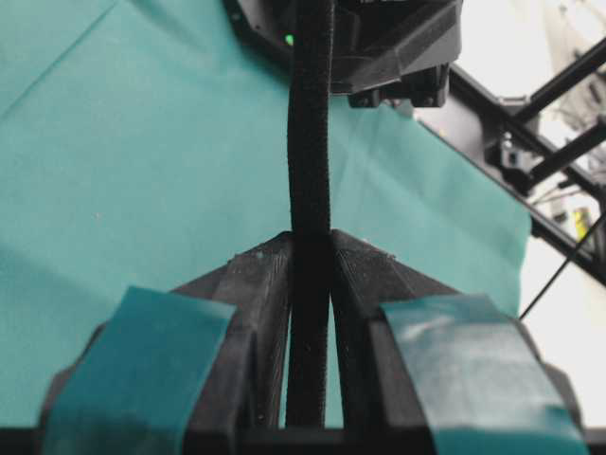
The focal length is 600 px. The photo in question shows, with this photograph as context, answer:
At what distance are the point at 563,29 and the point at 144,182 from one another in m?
4.211

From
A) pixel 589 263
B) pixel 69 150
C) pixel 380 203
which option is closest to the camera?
pixel 69 150

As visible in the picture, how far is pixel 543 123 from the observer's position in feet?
2.816

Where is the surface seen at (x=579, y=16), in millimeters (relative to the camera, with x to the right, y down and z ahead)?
(1928, -1396, 4049)

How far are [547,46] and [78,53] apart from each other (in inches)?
148.14

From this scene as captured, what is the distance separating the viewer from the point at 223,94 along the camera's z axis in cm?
50.2

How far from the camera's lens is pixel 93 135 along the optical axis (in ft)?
1.305

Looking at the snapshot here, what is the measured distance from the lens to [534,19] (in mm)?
3714

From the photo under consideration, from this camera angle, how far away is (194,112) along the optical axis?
46.9cm

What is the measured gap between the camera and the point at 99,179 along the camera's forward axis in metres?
0.381

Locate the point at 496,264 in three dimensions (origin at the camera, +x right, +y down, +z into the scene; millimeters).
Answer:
(206, 42, 612)

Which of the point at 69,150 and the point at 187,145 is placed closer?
the point at 69,150

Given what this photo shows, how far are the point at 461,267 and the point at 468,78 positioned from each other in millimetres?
351

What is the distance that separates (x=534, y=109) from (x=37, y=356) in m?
0.738

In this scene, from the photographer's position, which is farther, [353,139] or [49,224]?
[353,139]

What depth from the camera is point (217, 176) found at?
1.464ft

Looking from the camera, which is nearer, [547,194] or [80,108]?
[80,108]

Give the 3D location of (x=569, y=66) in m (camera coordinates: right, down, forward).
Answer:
(0.360, -0.204, 0.784)

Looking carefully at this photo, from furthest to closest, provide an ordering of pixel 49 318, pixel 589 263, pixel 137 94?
pixel 589 263 → pixel 137 94 → pixel 49 318

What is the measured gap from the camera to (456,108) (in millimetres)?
782

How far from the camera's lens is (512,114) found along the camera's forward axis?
84.2 cm

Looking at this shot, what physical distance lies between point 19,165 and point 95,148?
0.174 feet

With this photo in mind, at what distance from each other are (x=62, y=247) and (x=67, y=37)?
6.97 inches
